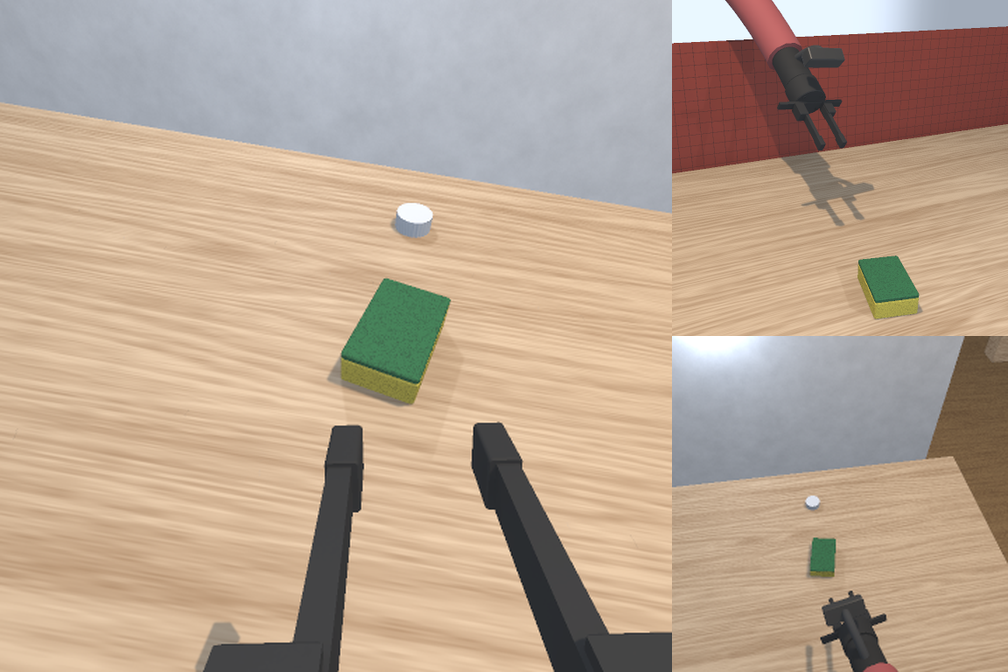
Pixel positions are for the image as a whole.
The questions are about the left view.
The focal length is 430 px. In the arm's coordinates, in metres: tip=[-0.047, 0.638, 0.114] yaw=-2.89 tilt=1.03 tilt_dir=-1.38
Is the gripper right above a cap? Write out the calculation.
Cap: pixel (413, 220)
Going straight down, the gripper lands at: (374, 579)
Error right in the picture ≈ 0.043 m
Error up in the picture ≈ 0.352 m
Picture right, in the arm's axes = (cos(yaw), sin(yaw)) = (cos(-2.89), sin(-2.89)) = (-0.969, -0.249)
Picture up, in the arm's axes = (-sin(yaw), cos(yaw)) = (0.249, -0.969)
Move = error right × picture right + error up × picture up = 0.043 × (-0.969, -0.249) + 0.352 × (0.249, -0.969) = (0.046, -0.352) m
Goal = tip + move = (-0.047, 0.638) + (0.046, -0.352) = (-0.001, 0.286) m
Distance to move = √(0.046² + (-0.352)²) = 0.355 m
Lined up (within 0.02 m)? 0.355 ≥ 0.02, so no
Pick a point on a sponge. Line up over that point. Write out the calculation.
Sponge: pixel (395, 341)
Going straight down, the gripper lands at: (374, 579)
Error right in the picture ≈ 0.015 m
Error up in the picture ≈ 0.161 m
Picture right, in the arm's axes = (cos(yaw), sin(yaw)) = (cos(-2.89), sin(-2.89)) = (-0.969, -0.249)
Picture up, in the arm's axes = (-sin(yaw), cos(yaw)) = (0.249, -0.969)
Move = error right × picture right + error up × picture up = 0.015 × (-0.969, -0.249) + 0.161 × (0.249, -0.969) = (0.026, -0.160) m
Goal = tip + move = (-0.047, 0.638) + (0.026, -0.160) = (-0.021, 0.478) m
Distance to move = √(0.026² + (-0.160)²) = 0.162 m
Lined up to begin with (within 0.02 m)? 0.162 ≥ 0.02, so no
